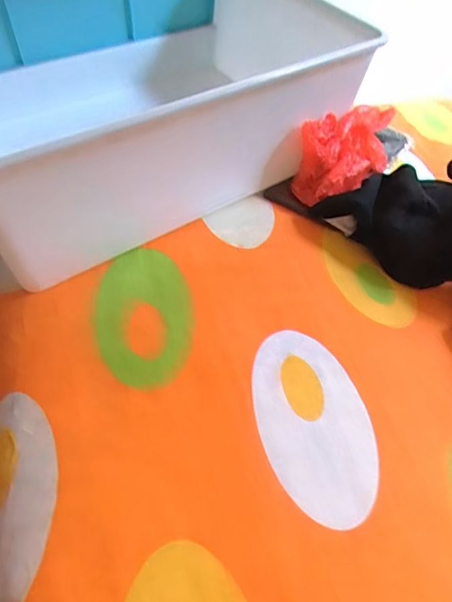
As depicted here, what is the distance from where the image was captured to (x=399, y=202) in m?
0.525

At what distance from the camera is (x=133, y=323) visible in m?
0.432

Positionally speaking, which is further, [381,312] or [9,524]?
[381,312]

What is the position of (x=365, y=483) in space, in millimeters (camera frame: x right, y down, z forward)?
(121, 159, 361)

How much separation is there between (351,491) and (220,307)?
0.218 meters

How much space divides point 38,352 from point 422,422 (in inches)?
15.18

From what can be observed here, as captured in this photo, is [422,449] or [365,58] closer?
[422,449]

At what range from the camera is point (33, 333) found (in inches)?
17.00

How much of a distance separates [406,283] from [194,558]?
0.398 metres

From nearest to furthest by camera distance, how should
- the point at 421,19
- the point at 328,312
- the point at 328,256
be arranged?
the point at 328,312 < the point at 328,256 < the point at 421,19

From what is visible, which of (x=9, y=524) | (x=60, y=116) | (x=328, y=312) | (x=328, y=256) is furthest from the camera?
(x=60, y=116)

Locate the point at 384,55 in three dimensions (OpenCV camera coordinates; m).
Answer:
(0.412, -0.637, 1.077)

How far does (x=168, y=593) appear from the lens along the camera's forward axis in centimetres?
30.0

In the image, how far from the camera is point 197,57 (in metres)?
0.774

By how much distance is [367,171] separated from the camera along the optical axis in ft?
1.983

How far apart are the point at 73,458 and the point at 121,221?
25.6cm

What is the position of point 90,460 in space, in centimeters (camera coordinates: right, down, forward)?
(-11.6, 13.7, 35.5)

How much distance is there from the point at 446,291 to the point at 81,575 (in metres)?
0.494

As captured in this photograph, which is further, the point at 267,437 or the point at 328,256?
the point at 328,256

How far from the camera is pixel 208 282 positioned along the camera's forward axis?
1.531 ft

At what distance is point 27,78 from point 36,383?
39.3cm

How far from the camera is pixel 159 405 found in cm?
39.3

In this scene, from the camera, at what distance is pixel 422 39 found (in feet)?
3.451
